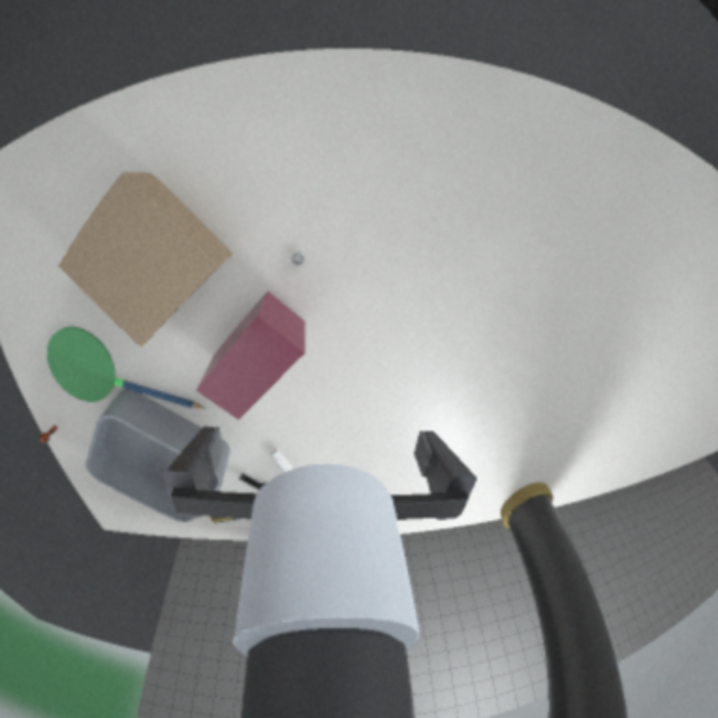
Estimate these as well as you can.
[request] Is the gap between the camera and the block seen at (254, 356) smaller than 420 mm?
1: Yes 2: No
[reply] 1
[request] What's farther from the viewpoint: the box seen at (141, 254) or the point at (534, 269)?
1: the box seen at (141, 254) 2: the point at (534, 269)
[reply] 2
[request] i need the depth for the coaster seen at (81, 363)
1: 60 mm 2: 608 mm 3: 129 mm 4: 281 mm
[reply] 4
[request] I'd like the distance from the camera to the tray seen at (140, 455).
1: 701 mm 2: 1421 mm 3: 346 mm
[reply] 3
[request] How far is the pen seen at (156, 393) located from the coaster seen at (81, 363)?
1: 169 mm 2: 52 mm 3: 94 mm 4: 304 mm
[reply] 3
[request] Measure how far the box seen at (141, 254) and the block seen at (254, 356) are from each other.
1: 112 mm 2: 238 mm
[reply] 1
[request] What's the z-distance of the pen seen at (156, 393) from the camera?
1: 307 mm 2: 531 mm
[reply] 1
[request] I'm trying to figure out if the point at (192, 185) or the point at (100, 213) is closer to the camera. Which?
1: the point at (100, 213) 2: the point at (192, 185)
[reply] 1
